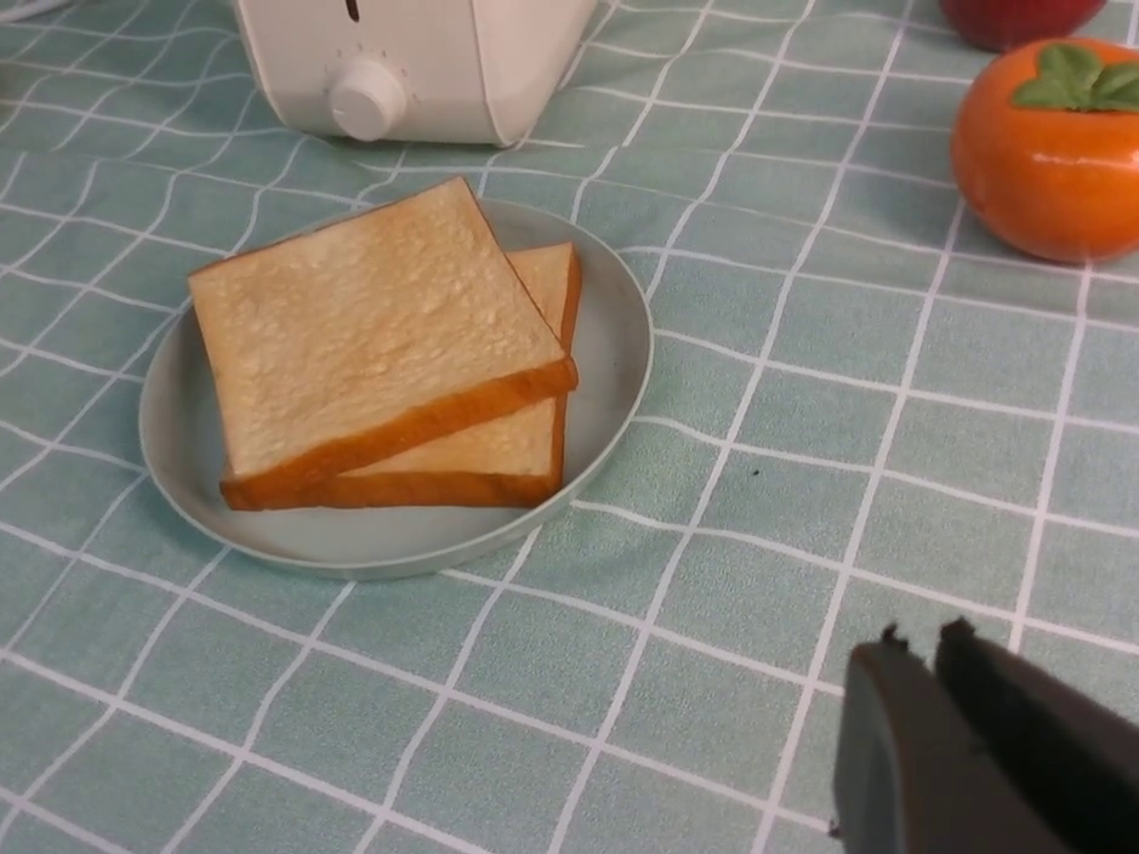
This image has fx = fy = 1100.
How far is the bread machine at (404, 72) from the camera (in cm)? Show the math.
Actual size ≈ 13.8 cm
Opposite edges: (254, 72), (563, 72)
Size in the image = 563 - 254 = 309 px
Distance = focal length · actual size / size in the image = 1100 · 13.8 / 309 = 49.1 cm
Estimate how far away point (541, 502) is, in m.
0.356
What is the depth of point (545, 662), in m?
0.324
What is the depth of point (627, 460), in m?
0.368
